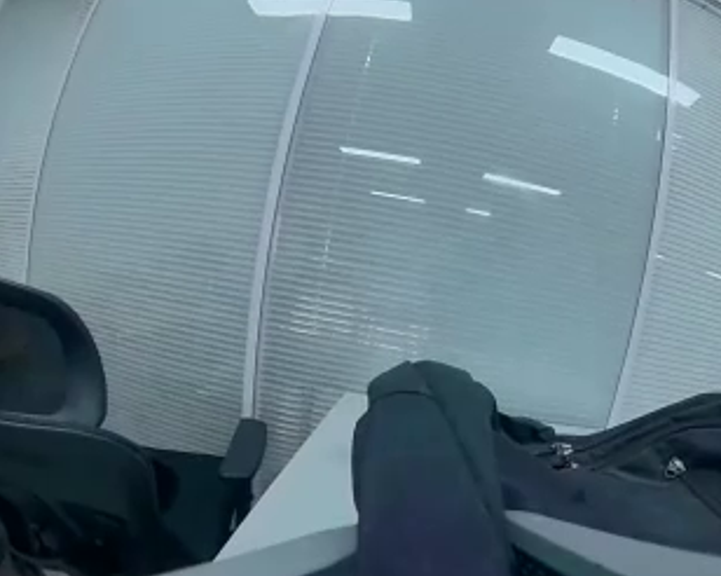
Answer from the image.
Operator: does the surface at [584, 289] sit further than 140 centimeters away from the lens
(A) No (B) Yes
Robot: A
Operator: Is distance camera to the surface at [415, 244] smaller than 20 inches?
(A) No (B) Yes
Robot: A
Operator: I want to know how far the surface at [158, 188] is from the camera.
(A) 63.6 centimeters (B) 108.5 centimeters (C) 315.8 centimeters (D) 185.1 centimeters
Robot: B
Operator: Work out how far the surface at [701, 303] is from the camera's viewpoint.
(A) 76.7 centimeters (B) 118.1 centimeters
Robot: A
